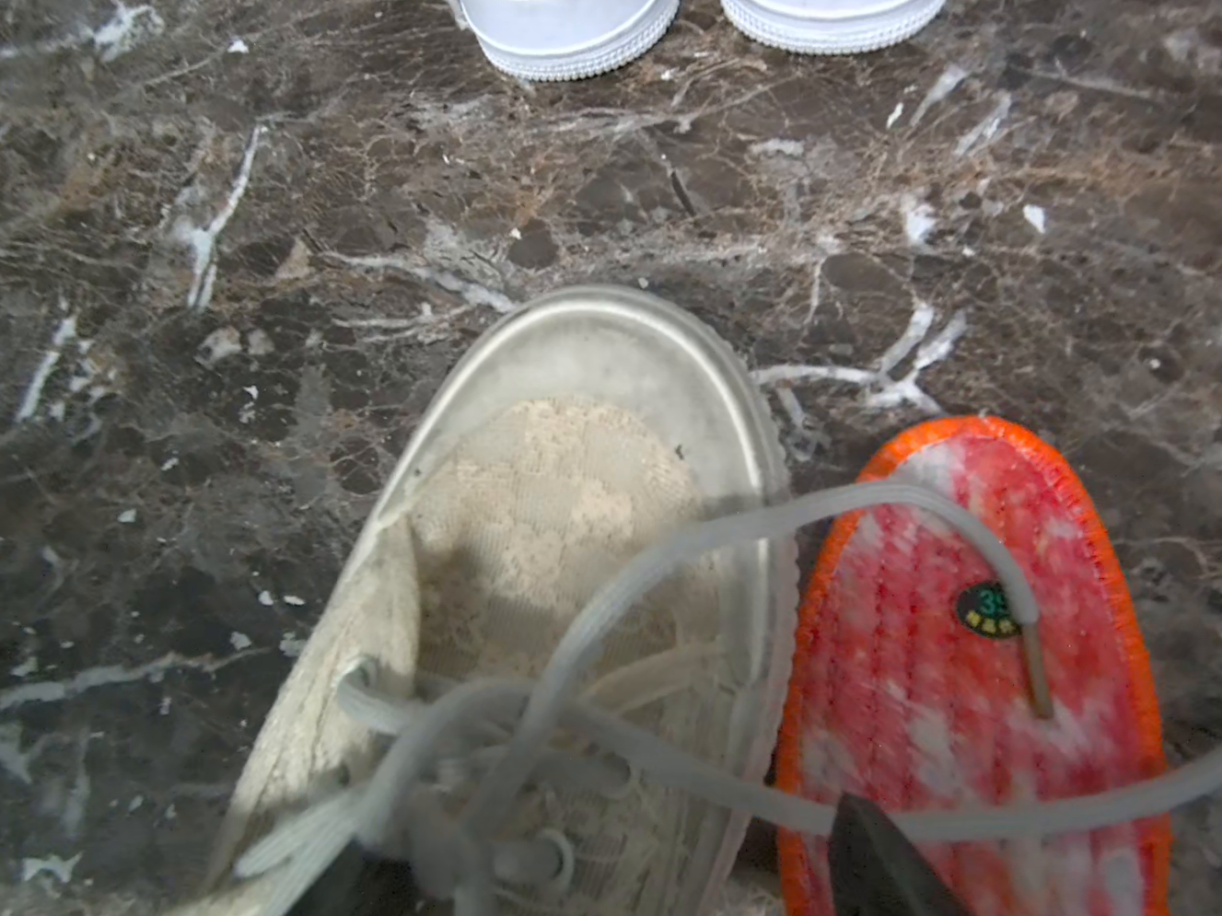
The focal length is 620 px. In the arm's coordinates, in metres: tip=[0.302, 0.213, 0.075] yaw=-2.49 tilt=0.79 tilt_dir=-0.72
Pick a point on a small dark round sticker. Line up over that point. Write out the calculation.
Small dark round sticker: pixel (984, 614)
Going straight down, the gripper lands at: (674, 770)
Error right in the image ≈ 0.074 m
Error up in the image ≈ 0.034 m
Image right, in the arm's axes = (cos(yaw), sin(yaw)) = (cos(-2.49), sin(-2.49)) = (-0.795, -0.606)
Image up, in the arm's axes = (-sin(yaw), cos(yaw)) = (0.606, -0.795)
Move = error right * image right + error up * image up = 0.074 * (-0.795, -0.606) + 0.034 * (0.606, -0.795) = (-0.038, -0.072) m
Target = tip + move = (0.302, 0.213) + (-0.038, -0.072) = (0.264, 0.141) m
Length of the move = sqrt((-0.038)^2 + (-0.072)^2) = 0.081 m
Lined up already (within 0.02 m)? 0.081 >= 0.02, so no
